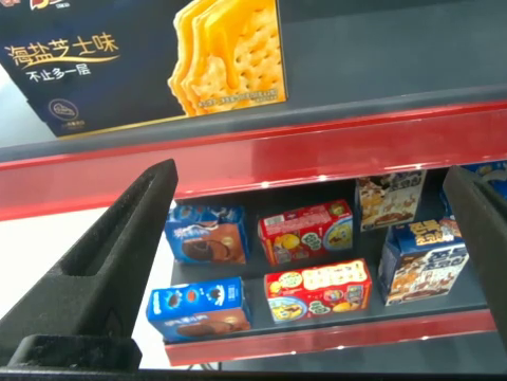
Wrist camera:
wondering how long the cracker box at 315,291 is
Around 139 mm, longest side.
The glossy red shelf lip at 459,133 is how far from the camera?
The camera is 228 mm from the glossy red shelf lip at 459,133.
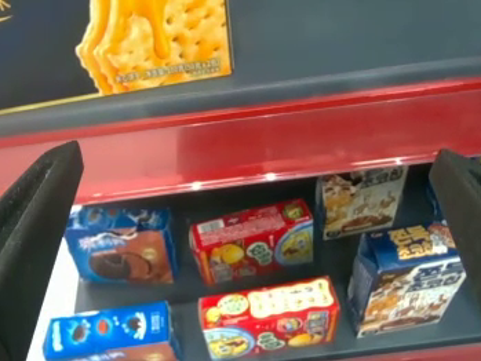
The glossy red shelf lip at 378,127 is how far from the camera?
The camera is 226 mm from the glossy red shelf lip at 378,127.
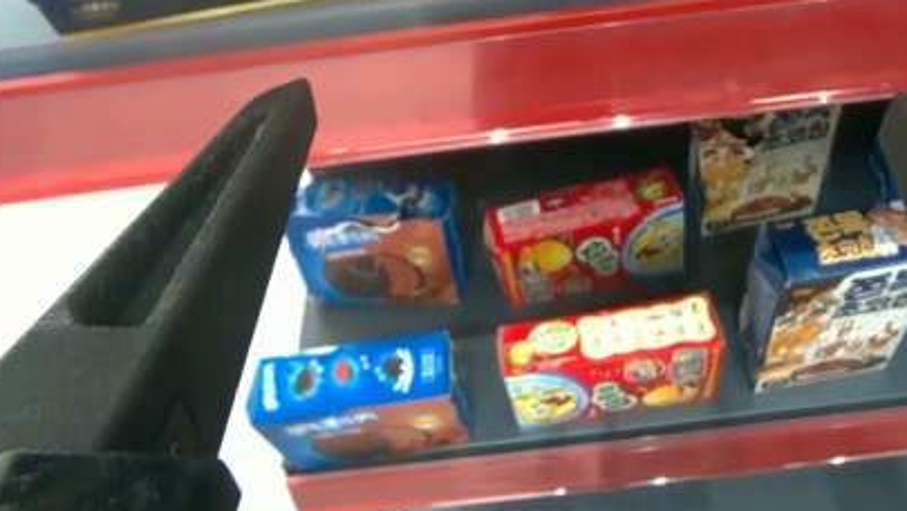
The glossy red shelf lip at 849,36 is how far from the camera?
The camera is 230 mm from the glossy red shelf lip at 849,36.
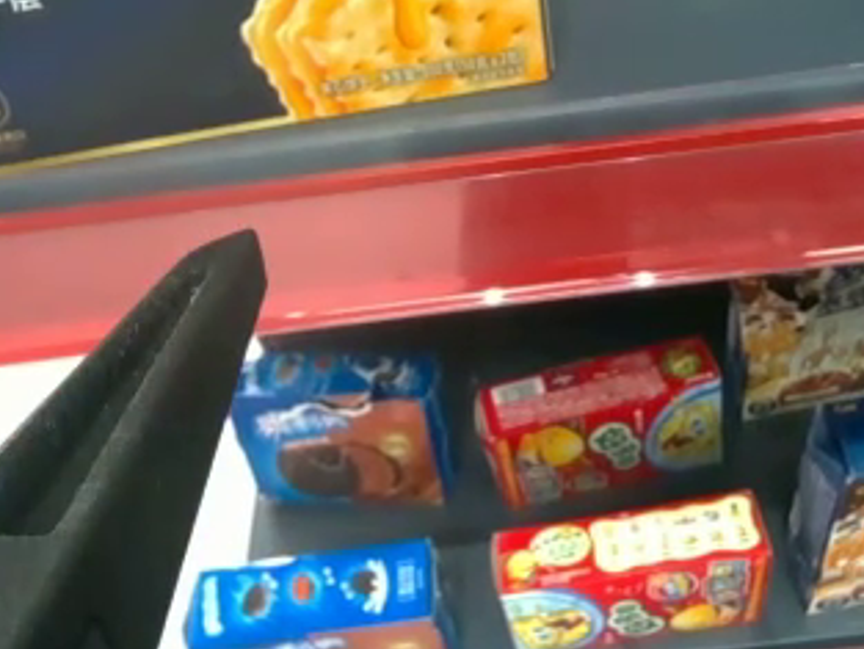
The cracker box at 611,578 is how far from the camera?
The camera is 463 mm from the cracker box at 611,578.
